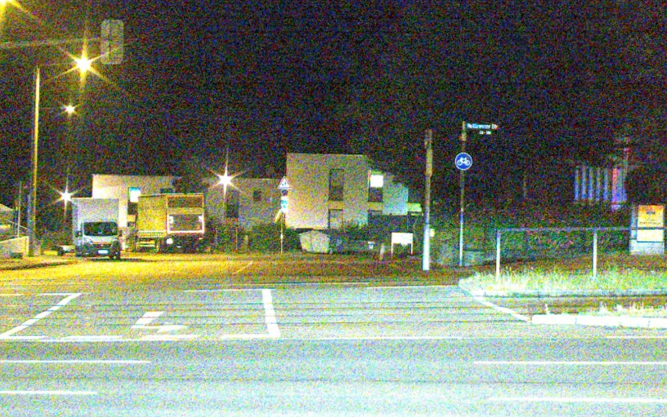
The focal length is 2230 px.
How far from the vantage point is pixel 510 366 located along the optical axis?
65.9 ft

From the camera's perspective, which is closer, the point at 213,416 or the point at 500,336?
the point at 213,416

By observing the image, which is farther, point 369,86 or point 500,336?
point 369,86

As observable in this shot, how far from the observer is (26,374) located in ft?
62.6

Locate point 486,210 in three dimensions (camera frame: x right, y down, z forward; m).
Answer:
(4.13, 0.04, 59.85)

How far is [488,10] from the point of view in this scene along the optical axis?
192 ft

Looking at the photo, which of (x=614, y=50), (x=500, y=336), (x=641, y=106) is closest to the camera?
(x=500, y=336)

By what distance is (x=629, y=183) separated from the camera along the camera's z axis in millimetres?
64721

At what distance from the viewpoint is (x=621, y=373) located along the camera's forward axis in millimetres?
19443

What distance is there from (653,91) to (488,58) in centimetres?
592

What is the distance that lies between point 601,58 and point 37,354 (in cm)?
3912

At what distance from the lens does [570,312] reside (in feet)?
93.4

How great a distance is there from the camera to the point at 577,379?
19.0m

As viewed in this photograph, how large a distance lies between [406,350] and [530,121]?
36768mm

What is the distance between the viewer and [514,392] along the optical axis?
17.6 metres

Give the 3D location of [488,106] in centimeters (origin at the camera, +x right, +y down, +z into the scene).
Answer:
(408, -269, 5867)

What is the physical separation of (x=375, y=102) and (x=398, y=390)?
191ft

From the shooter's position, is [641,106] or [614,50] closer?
[641,106]

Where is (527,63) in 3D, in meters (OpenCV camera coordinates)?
(5.07, -3.74, 57.95)

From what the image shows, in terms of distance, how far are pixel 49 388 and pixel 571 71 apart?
135 ft

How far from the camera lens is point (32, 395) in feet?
56.7

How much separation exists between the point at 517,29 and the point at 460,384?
134 ft

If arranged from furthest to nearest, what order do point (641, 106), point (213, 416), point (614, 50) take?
point (614, 50) → point (641, 106) → point (213, 416)
